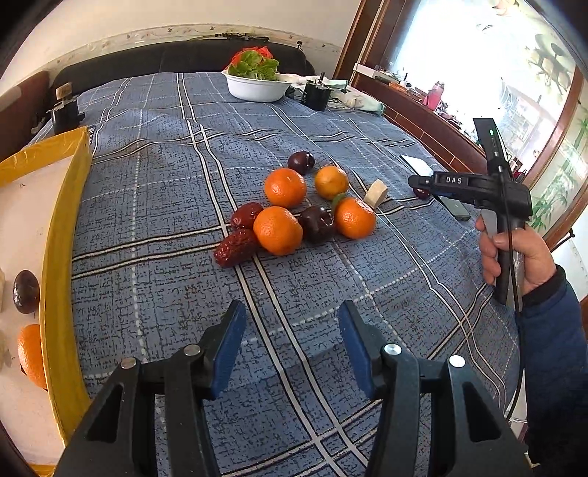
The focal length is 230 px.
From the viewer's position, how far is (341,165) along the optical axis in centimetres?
26.6

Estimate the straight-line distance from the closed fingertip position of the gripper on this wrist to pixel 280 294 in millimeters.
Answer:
19

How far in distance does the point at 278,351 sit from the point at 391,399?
83mm

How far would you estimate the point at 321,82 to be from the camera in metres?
0.400

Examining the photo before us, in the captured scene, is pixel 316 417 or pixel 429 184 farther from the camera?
pixel 429 184

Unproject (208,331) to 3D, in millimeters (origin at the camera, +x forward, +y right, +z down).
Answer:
(85, -35, 35)

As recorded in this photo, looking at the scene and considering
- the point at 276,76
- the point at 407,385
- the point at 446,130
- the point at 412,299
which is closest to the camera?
the point at 407,385

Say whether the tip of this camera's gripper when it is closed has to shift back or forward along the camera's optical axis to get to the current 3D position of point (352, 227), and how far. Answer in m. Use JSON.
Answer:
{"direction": "forward", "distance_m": 0.050}

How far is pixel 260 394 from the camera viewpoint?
10.3 cm

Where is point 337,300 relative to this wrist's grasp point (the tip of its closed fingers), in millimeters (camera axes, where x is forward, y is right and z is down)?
(24, 32, 3)

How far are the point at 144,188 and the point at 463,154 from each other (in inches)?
44.67

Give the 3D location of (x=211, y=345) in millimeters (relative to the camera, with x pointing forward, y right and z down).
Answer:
(76, -31, 37)

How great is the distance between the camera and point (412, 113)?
35.35 inches

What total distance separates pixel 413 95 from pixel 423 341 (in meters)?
1.323

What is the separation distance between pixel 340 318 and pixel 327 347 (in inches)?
1.34

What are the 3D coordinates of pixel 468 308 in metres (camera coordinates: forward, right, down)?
(0.174, 0.180, 0.062)

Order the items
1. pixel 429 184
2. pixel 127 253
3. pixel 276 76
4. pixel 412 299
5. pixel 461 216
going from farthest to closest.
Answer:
pixel 276 76
pixel 461 216
pixel 429 184
pixel 412 299
pixel 127 253

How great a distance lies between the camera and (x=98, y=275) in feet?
0.377

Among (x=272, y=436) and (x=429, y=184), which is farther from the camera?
(x=429, y=184)

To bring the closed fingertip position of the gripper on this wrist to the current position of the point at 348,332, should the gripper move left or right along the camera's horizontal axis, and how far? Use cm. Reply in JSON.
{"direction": "right", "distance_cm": 2.5}

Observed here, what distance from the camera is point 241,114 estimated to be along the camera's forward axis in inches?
12.17

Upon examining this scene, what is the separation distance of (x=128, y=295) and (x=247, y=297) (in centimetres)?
8.1

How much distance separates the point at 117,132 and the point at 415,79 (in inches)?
58.06

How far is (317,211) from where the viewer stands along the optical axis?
174 millimetres

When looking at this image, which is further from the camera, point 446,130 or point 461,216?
point 446,130

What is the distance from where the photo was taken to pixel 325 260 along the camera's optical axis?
0.577 feet

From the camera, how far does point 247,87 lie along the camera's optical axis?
33.8cm
